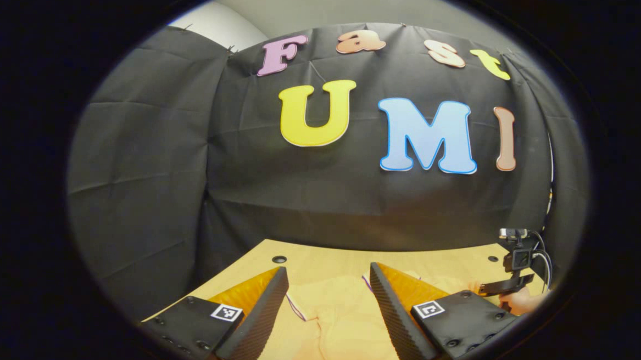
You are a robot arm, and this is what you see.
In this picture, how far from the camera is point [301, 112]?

75.9 centimetres

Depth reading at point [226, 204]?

84.4 centimetres

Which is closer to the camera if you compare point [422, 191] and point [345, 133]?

point [422, 191]

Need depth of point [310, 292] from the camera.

41.5 centimetres

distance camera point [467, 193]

53.0 centimetres

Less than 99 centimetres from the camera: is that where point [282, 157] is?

yes

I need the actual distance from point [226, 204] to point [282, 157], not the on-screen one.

43.1 centimetres

